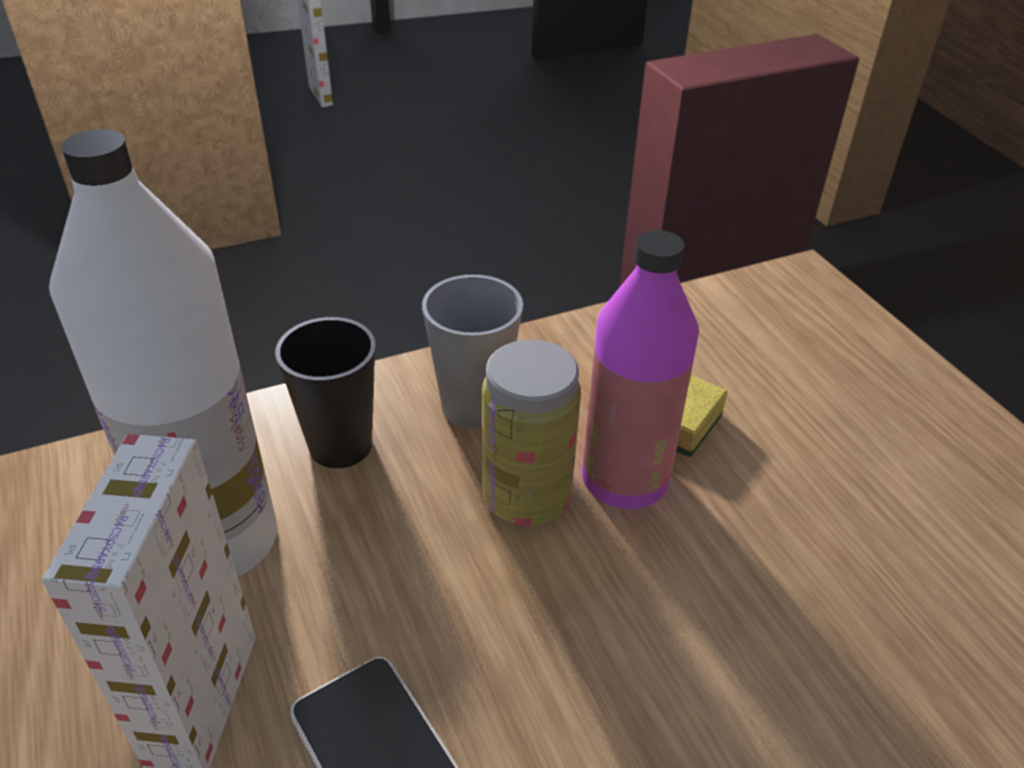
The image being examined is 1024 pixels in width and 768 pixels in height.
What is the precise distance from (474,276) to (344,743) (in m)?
0.36

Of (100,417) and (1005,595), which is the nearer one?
(100,417)

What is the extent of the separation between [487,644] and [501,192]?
2407 mm

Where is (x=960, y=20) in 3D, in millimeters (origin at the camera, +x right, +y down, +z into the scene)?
(1577, -1278, 3198)

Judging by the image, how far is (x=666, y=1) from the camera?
165.40 inches

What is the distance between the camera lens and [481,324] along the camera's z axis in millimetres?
753

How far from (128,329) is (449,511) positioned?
285 mm

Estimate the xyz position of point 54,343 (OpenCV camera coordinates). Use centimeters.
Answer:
(-114.8, -10.2, 228.3)

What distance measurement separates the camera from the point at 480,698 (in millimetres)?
572

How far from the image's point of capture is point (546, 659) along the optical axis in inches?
23.38

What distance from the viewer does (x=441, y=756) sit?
1.757ft

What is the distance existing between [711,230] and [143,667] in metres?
1.84

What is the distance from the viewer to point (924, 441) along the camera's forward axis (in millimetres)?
751

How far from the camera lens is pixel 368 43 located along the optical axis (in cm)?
376.5

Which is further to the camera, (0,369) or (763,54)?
(0,369)

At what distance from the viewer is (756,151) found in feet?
6.58

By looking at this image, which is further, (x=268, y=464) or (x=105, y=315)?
(x=268, y=464)
